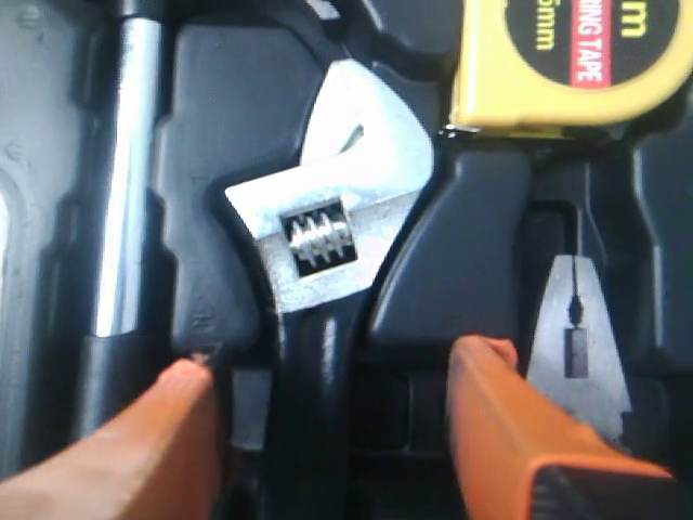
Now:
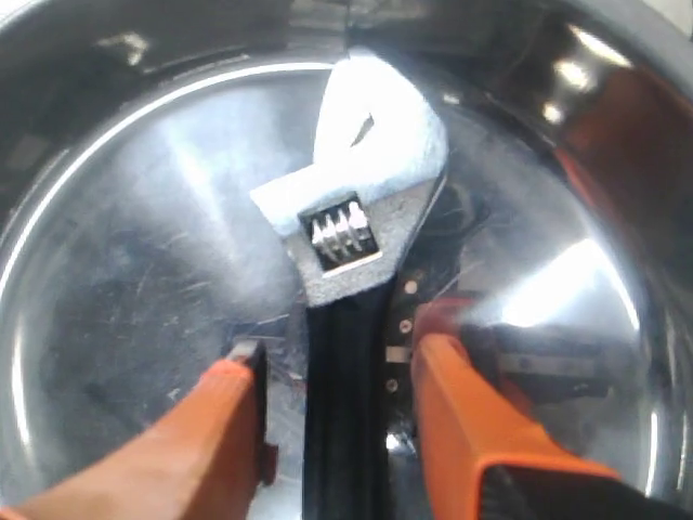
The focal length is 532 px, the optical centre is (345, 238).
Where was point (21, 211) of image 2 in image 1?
out of view
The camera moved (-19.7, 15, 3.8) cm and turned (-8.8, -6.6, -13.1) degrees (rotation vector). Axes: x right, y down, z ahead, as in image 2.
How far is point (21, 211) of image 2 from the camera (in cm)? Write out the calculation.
Same point in image 1: out of view, so can't triangulate
Depth ≈ 15.2 cm
